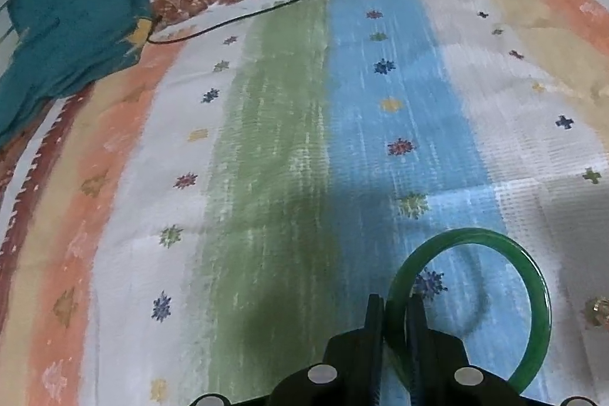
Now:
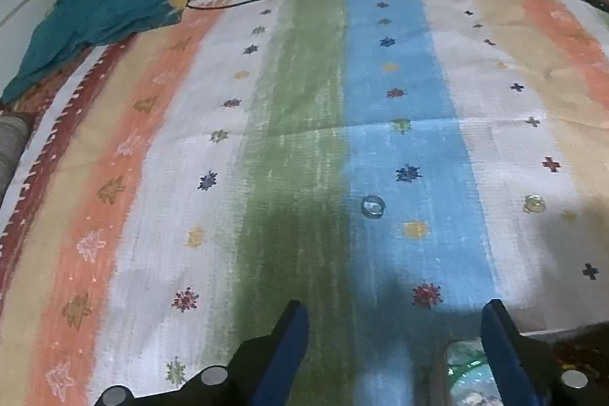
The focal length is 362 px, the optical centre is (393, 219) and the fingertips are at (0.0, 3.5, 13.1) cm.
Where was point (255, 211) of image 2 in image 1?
[223, 361]
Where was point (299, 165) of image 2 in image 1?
[275, 282]
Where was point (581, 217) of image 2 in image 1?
out of view
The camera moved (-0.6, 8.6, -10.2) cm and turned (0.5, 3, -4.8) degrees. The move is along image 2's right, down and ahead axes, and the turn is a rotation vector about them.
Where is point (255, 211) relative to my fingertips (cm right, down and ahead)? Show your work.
Same point in image 1: (223, 361)
Lens distortion: too large to triangulate
Depth ~ 29.0 cm
Right of the camera ~ -11.7 cm
Down from the camera ~ -0.7 cm
Offset = (right, down, depth) - fingertips = (-11.7, -0.7, 29.0) - (0.0, 3.5, 13.1) = (-11.7, -4.2, 15.9) cm
Between the fingers? no
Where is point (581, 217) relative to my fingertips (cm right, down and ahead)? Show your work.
Same point in image 1: out of view, so can't triangulate
Depth ~ 30.0 cm
Right of the camera ~ 17.1 cm
Down from the camera ~ -0.2 cm
Offset = (right, down, depth) - fingertips = (17.1, -0.2, 30.0) - (0.0, 3.5, 13.1) = (17.1, -3.7, 16.9) cm
Between the fingers? no
